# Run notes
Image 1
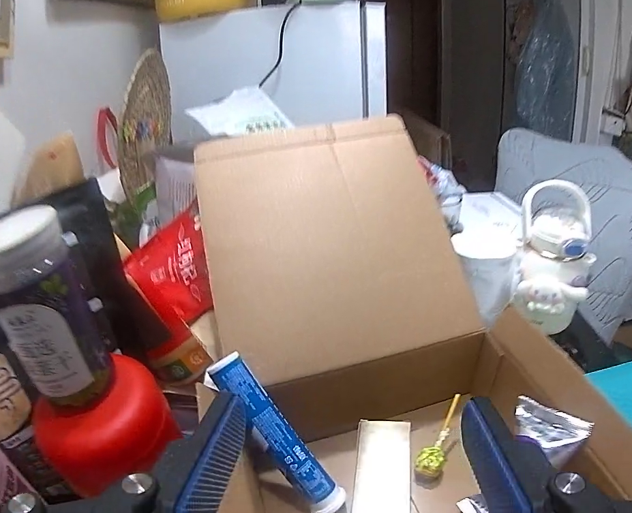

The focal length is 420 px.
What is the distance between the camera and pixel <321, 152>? 41.5 cm
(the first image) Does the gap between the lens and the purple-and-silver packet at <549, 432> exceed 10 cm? yes
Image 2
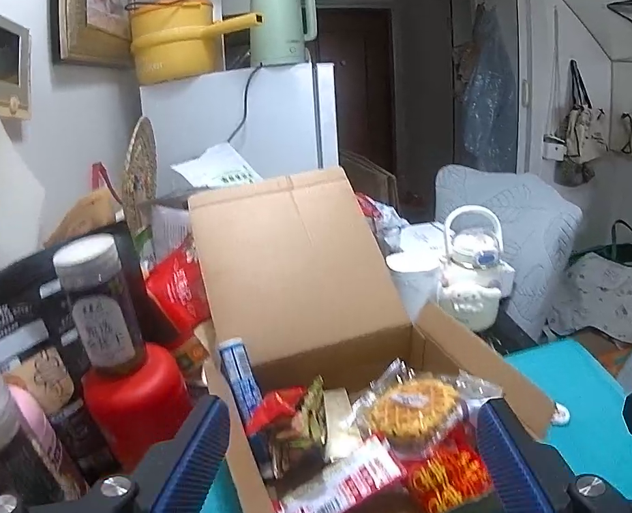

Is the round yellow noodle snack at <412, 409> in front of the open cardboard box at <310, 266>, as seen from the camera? yes
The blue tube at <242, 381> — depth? 40.7 cm
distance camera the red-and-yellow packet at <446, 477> 31.7 cm
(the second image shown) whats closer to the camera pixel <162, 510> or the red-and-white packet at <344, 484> pixel <162, 510>
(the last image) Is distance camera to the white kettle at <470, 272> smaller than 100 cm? yes
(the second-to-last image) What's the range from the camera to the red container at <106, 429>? 21.5 cm
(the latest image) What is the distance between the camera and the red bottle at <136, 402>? 32.3 cm
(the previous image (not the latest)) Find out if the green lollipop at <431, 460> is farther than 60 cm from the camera no
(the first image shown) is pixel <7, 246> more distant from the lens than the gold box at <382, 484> no
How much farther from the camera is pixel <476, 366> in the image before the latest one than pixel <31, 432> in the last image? 14.1 cm
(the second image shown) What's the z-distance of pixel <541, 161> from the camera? 184.3 cm
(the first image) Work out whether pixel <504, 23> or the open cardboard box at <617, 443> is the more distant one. pixel <504, 23>
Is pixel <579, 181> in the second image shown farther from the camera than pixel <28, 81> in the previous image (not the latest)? yes
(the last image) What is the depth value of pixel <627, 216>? 183.4 cm
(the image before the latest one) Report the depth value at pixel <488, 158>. 301.8 cm
